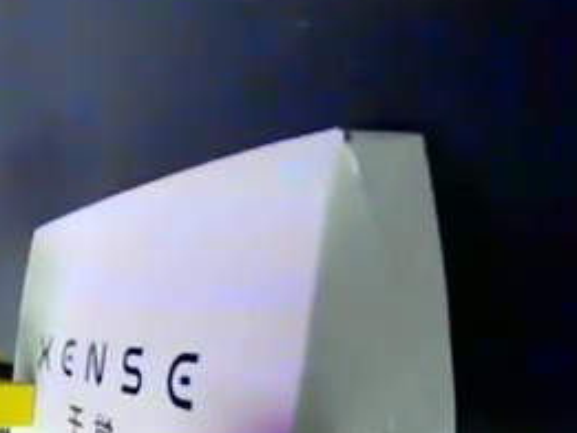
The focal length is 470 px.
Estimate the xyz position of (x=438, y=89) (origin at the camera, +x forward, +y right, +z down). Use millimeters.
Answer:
(131, 45, -40)

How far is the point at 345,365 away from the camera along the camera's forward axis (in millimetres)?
99

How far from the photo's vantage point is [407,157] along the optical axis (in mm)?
122

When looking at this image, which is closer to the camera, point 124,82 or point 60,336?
point 60,336

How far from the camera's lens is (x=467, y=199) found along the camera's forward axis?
13.2cm

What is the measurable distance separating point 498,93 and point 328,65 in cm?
5.7

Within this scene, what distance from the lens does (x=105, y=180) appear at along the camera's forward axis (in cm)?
25.4

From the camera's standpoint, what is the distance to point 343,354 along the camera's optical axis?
0.099m

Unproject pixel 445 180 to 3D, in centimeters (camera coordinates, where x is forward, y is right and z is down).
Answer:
(13.6, 4.7, -1.3)

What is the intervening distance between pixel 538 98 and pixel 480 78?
0.017m

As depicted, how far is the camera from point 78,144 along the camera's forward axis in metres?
0.265

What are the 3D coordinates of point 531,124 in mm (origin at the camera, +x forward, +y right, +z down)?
(116, 67, -29)

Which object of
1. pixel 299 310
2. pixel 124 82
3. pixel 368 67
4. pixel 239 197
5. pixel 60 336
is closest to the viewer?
pixel 299 310

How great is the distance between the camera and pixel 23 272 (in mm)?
391

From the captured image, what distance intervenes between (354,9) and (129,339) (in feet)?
0.422

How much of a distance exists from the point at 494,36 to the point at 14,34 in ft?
1.092

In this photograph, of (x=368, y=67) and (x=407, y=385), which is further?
(x=368, y=67)

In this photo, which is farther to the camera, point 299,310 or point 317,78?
point 317,78

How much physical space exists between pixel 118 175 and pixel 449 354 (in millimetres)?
193

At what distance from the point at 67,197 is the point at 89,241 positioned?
139mm

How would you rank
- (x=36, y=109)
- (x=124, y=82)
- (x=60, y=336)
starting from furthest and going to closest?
(x=36, y=109)
(x=124, y=82)
(x=60, y=336)

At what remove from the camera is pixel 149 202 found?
0.149 metres

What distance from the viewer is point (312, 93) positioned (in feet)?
0.521
